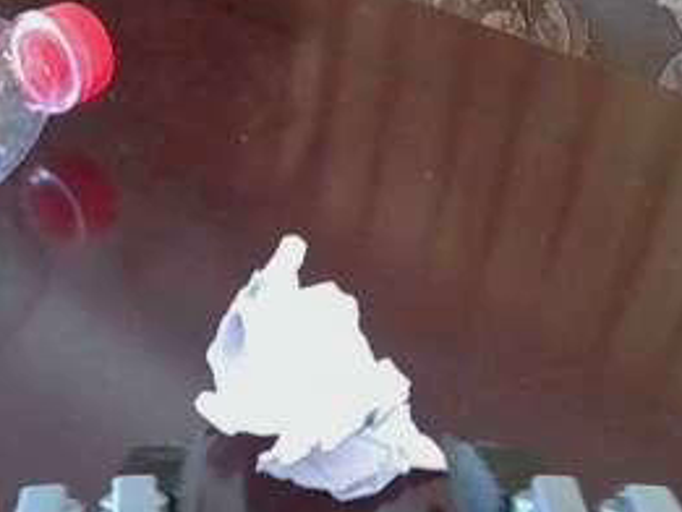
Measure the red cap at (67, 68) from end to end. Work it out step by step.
Physical size ~ 3.3 cm
Edges: (39, 7), (83, 103)
Size in pixels = sqrt((83 - 39)**2 + (103 - 7)**2) = 106 px
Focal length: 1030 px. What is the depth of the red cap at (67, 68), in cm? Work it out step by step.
Depth = focal length * physical size / size in pixels = 1030 * 3.3 / 106 = 32.1 cm
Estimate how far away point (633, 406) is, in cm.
26.3
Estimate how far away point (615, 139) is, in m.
0.382
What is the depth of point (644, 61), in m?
1.282
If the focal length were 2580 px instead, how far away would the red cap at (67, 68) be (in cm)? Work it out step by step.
Depth = focal length * physical size / size in pixels = 2580 * 3.3 / 106 = 80.3 cm
